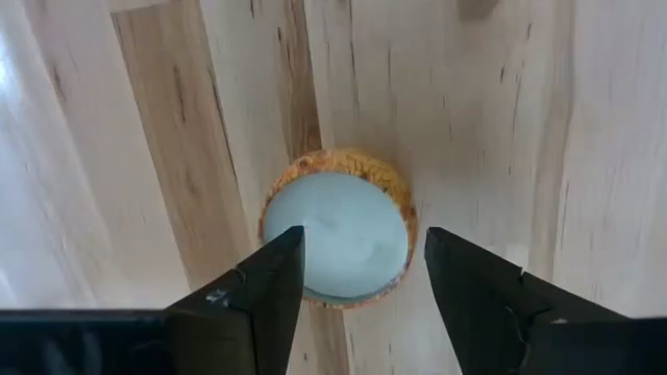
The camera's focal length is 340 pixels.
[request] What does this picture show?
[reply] Two dark gripper fingers are positioned above a round object with a pale top and an orange patterned rim, resting on a light wooden surface.
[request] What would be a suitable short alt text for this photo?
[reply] A robot gripper reaches toward a round, pale-topped item on wooden planks.
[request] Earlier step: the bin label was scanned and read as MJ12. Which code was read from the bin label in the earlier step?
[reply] The bin label was read as MJ12.
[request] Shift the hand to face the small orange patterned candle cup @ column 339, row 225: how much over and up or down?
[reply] left 0.009 meters and up 0.003 meters
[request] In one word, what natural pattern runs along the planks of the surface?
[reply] Grain
